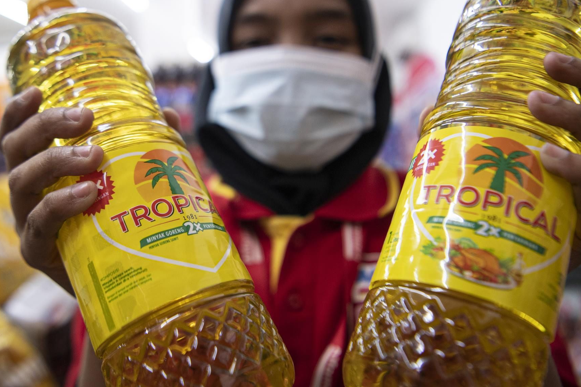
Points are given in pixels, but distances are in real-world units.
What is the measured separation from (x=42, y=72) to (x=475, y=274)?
86 centimetres

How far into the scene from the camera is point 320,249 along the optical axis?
3.68 feet

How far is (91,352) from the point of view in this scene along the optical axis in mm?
893

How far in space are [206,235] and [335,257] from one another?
57 cm

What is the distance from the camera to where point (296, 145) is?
1.21m

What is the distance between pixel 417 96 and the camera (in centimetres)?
489

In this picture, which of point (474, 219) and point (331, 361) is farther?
point (331, 361)

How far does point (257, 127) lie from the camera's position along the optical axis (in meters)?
1.24

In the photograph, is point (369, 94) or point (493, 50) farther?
point (369, 94)

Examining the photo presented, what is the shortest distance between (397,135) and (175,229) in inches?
227

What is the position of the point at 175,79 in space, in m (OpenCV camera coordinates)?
(-1.02, -1.01, 3.68)

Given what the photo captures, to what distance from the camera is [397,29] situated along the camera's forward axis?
9.15 meters

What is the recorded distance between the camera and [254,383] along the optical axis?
630mm

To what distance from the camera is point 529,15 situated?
0.73 m

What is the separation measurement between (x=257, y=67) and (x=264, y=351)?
2.85 feet

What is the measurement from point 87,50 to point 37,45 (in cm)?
11

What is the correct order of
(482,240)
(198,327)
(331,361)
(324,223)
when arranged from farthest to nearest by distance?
(324,223)
(331,361)
(198,327)
(482,240)

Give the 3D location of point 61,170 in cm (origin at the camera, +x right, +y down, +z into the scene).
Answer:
(-35, -4, 65)

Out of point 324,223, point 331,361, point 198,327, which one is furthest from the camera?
point 324,223

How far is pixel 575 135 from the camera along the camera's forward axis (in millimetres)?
637

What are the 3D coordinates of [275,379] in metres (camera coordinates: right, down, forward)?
(-0.02, 0.28, 0.64)

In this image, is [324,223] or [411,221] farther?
[324,223]

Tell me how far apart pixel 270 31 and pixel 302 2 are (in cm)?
13
